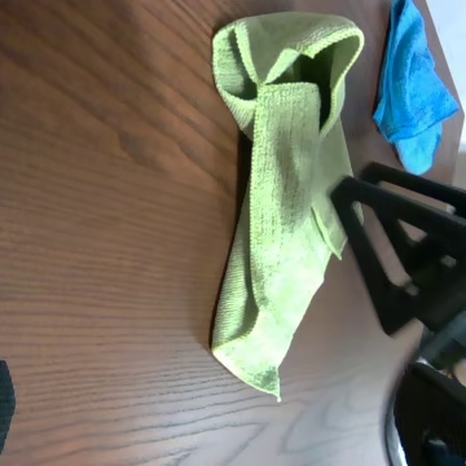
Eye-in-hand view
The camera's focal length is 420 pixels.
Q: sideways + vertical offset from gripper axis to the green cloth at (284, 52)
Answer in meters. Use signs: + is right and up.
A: (0.050, 0.060)
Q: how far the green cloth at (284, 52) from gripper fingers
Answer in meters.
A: 0.213
